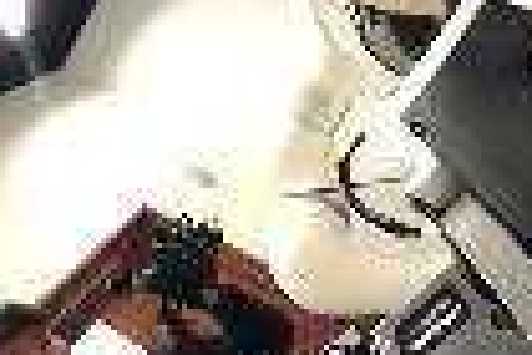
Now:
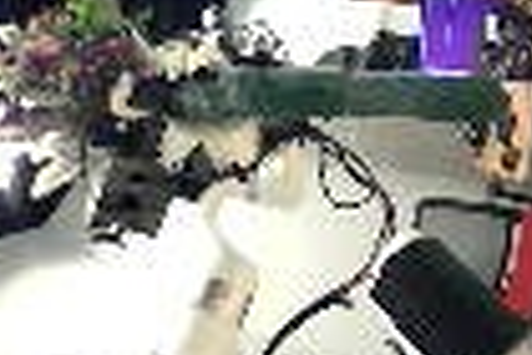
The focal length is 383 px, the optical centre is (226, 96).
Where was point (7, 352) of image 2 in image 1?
[50, 189]
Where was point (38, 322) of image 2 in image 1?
[74, 156]
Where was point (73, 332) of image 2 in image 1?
[109, 160]
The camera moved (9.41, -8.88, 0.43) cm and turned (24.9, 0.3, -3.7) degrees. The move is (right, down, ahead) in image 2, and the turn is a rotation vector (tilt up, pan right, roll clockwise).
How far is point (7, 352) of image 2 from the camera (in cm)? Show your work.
In image 1: (50, 189)
Lens distortion: too large to triangulate
Depth: about 150.7 cm
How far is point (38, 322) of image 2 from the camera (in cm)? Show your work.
In image 1: (74, 156)
Lens distortion: too large to triangulate
Depth: about 177.9 cm
